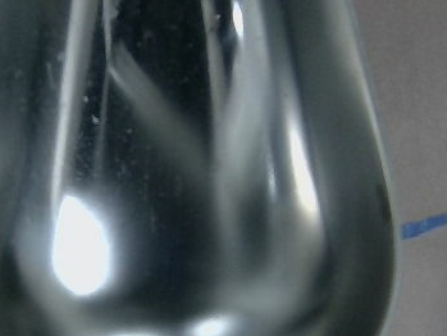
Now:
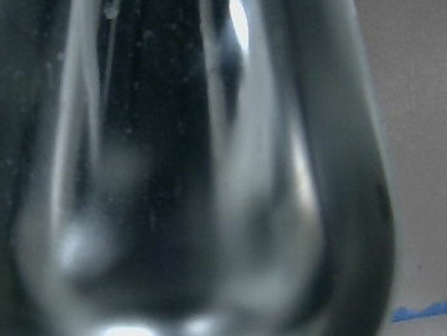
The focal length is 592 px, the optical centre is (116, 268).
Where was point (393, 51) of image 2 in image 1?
out of view
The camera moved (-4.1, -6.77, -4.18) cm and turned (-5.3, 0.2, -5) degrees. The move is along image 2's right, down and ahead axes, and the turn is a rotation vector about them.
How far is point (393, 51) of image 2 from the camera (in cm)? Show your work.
Same point in image 1: out of view, so can't triangulate
Depth ~ 33.4 cm
